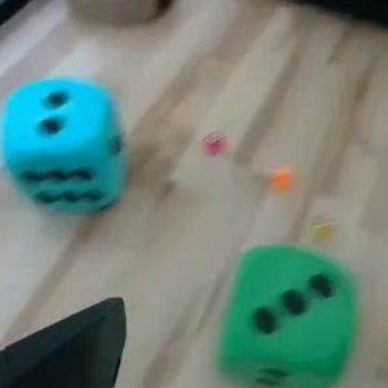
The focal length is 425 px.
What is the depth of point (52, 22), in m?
0.488
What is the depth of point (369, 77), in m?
0.480
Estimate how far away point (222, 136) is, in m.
0.420
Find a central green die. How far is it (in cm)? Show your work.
Pixel: (289, 318)
Edges: (228, 304), (353, 333)
Span in pixels = sqrt((353 - 228)^2 + (333 - 304)^2) = 128 px
Actual span ≈ 7.6 cm
Distance from the camera = focal length * actual span / span in pixels = 425 * 7.6 / 128 = 25.2 cm
